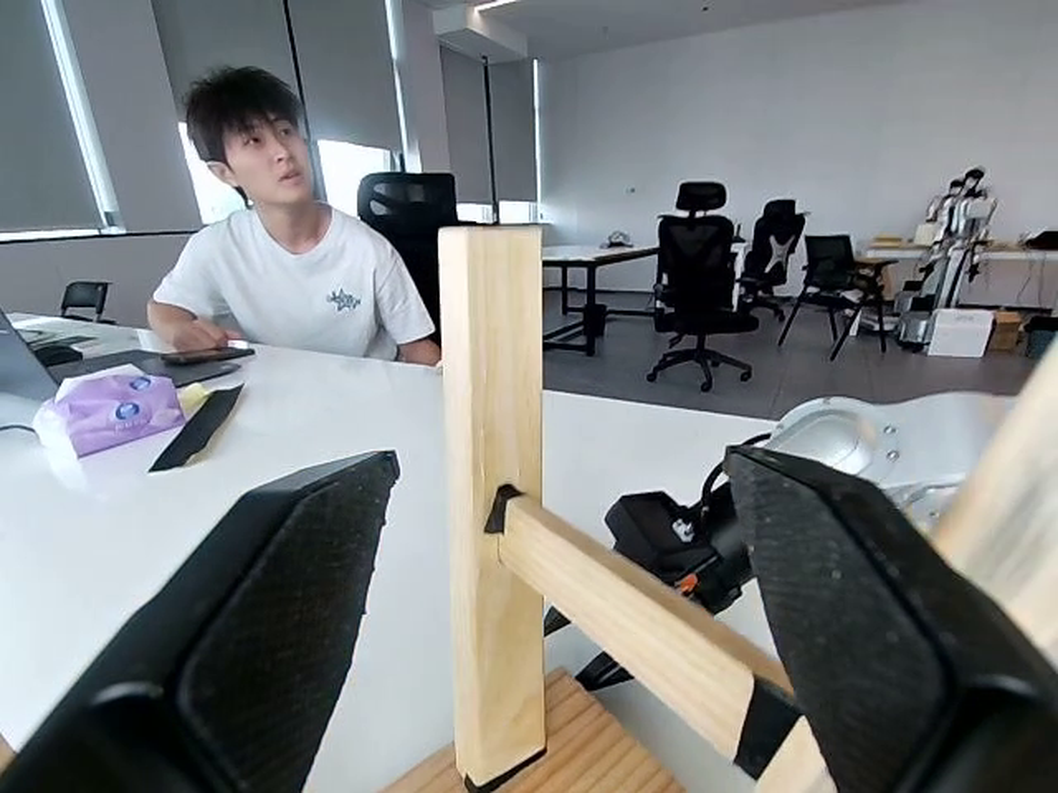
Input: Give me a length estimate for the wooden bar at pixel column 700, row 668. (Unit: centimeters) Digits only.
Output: 9.3
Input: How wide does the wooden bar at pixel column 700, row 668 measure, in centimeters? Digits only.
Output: 2.8
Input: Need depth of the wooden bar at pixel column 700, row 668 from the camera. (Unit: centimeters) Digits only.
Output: 13.9
